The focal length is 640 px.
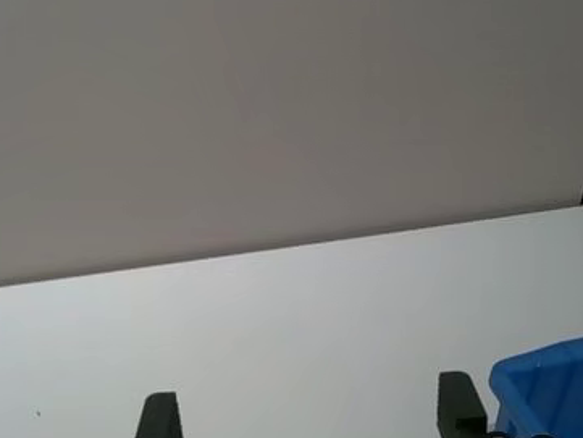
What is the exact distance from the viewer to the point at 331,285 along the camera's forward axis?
1.689 ft

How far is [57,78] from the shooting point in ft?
1.430

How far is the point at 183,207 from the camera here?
1.704 ft

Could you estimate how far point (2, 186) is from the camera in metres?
0.470

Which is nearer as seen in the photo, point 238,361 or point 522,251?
point 238,361

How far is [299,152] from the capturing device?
20.43 inches

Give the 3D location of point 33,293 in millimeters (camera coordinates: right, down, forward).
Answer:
(-200, 57, 493)

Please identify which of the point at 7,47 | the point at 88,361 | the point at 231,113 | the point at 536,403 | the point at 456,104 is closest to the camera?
the point at 536,403

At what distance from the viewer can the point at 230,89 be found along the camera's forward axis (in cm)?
47.3

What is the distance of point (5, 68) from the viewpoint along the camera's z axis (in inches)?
16.67

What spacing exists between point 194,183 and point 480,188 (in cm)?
26.4

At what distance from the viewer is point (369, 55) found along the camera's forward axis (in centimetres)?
48.6

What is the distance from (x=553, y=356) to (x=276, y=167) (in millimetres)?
255

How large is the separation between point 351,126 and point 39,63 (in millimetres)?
240

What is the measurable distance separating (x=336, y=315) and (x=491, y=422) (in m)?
0.133

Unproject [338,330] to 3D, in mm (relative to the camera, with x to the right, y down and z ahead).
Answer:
(35, 82, 476)

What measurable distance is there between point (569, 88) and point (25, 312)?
48.4 cm

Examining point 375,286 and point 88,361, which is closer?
point 88,361

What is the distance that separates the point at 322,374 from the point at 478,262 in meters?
0.184

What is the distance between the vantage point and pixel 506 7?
492 mm

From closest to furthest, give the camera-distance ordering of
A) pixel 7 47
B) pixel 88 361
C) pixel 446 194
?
pixel 7 47
pixel 88 361
pixel 446 194

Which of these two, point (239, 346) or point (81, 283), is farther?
point (81, 283)

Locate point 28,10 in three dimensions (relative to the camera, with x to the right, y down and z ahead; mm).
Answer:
(-172, -136, 406)
